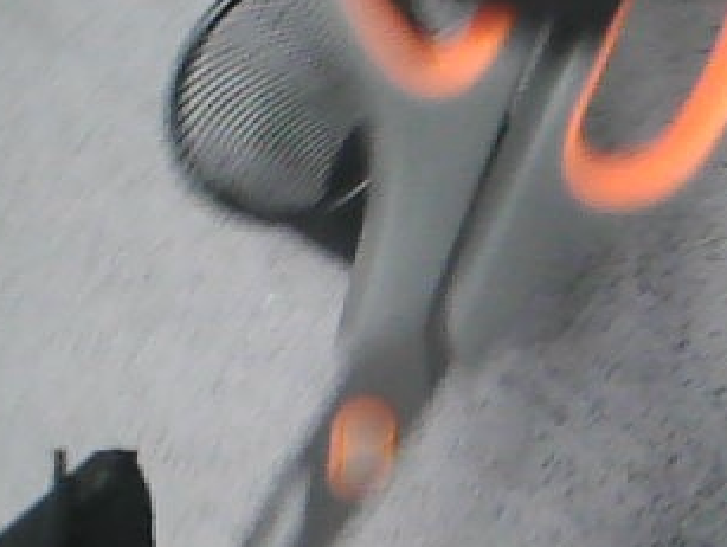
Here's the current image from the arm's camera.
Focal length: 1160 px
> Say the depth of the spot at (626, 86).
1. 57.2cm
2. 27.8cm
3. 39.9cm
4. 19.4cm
3.
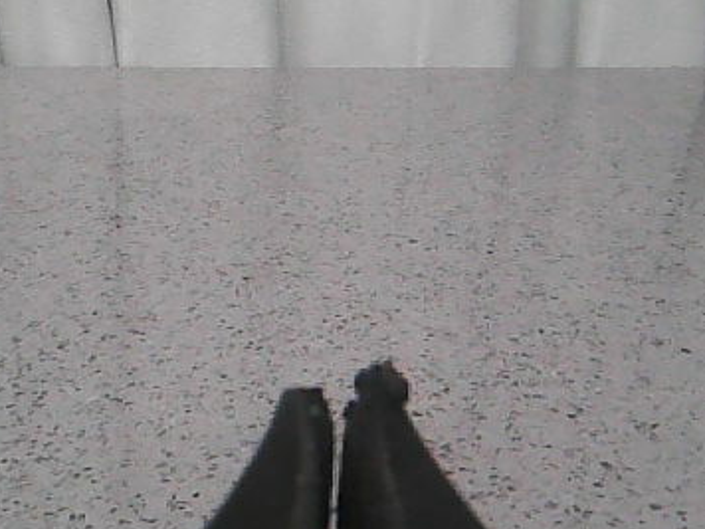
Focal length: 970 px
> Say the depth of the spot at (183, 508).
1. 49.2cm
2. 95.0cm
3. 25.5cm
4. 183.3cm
3.
